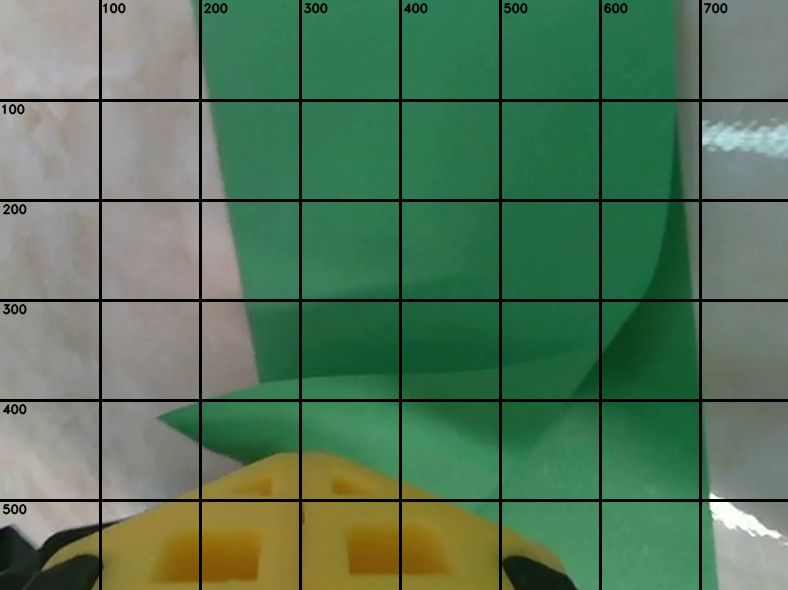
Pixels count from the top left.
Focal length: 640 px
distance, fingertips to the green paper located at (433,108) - 6.6cm
